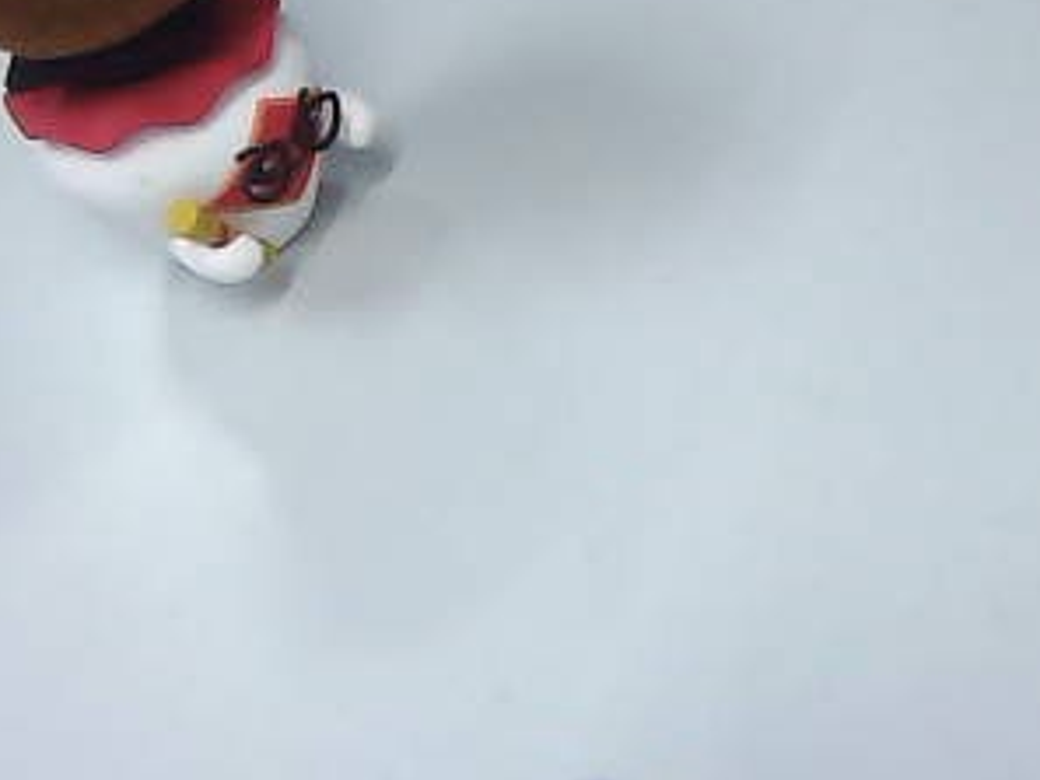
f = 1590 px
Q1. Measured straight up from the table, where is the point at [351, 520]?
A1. Around 0 millimetres.

